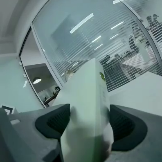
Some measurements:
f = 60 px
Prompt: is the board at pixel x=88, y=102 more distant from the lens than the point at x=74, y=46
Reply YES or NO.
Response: NO

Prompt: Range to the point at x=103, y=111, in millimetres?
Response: 78

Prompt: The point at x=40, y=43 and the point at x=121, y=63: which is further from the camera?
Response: point at x=40, y=43

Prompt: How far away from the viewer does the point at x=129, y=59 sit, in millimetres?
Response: 397

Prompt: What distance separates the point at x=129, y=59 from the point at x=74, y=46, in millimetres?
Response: 512

